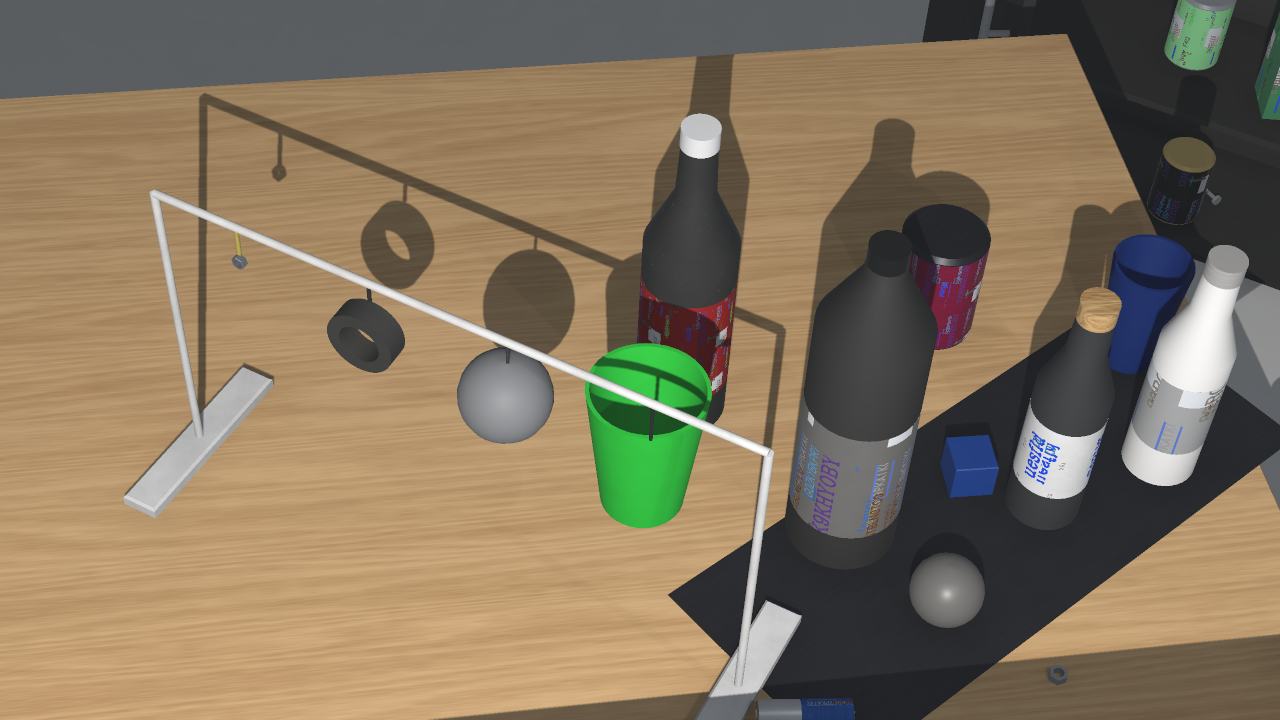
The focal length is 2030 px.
- Euclidean distance point (898,407) to the bottle at (1187,376) (meters): 0.3
- distance from camera to the ball at (947,590) (meters): 1.5
- the cube at (969,466) camera range (meters): 1.6
- 3D dist the ball at (947,590) to the cup at (636,461) (meters): 0.3
